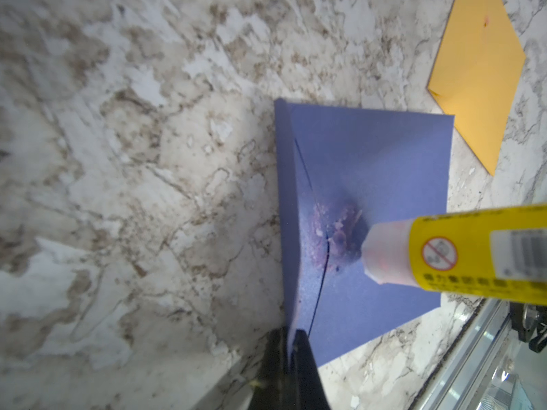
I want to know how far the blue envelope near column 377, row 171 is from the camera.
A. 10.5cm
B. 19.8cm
A
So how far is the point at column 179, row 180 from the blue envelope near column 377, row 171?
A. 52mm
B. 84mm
B
